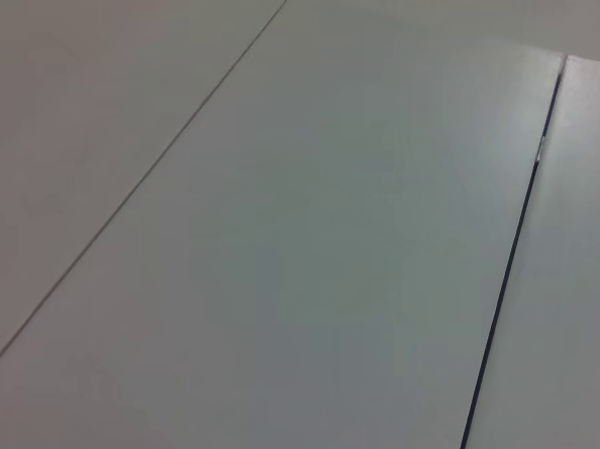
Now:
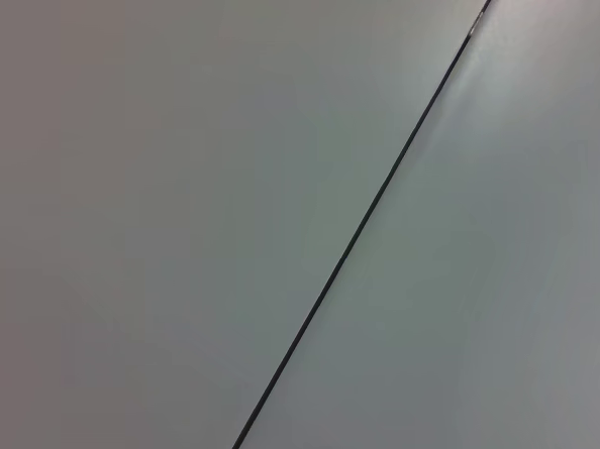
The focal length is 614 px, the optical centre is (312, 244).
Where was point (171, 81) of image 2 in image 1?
[282, 278]
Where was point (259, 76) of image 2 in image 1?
[354, 252]
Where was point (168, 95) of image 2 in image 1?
[282, 291]
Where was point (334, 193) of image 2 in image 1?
[449, 344]
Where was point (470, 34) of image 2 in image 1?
[537, 161]
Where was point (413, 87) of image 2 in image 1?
[496, 225]
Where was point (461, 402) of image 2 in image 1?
out of view
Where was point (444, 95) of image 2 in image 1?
[527, 224]
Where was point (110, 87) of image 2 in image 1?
[235, 297]
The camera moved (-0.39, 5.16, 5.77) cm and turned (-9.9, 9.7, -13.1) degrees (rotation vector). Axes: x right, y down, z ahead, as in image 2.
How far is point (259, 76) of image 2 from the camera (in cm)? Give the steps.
In image 1: (354, 252)
Lens distortion: small
Corrected for the turn = (354, 252) rotated by (9.9, -9.7, 13.1) degrees = (260, 143)
Parallax in y = 143 - 76 = 67 px
Pixels from centre = 143 - 244 = -101 px
Depth = (focal length * move down - pixels from centre * move ahead) / parallax = (614 * 5.16 - (-101) * 5.77) / 67 = (3168.24 - (-582.77)) / 67 = 3751.01 / 67 = 56.0 cm
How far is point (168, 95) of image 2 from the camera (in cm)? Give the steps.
In image 1: (282, 291)
Lens distortion: small
Corrected for the turn = (282, 291) rotated by (9.9, -9.7, 13.1) degrees = (178, 165)
Parallax in y = 165 - 95 = 70 px
Pixels from centre = 165 - 244 = -79 px
Depth = (focal length * move down - pixels from centre * move ahead) / parallax = (614 * 5.16 - (-79) * 5.77) / 70 = (3168.24 - (-455.83)) / 70 = 3624.07 / 70 = 51.8 cm
